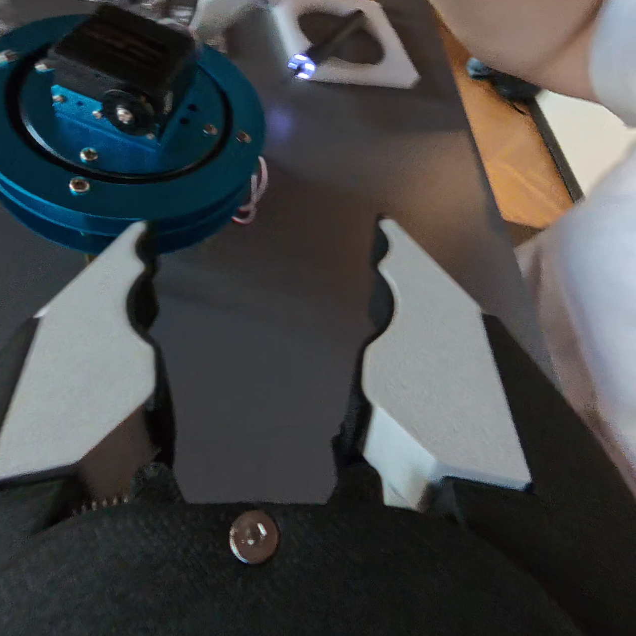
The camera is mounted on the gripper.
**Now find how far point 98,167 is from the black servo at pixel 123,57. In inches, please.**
Close to 1.6 in.

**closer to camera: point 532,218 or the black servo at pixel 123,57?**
That would be the black servo at pixel 123,57.

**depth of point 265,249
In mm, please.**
It's about 239 mm away.

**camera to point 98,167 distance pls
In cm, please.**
Its depth is about 13.3 cm.

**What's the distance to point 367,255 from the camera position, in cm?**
26.6 cm, roughly.

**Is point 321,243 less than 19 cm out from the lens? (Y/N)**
N

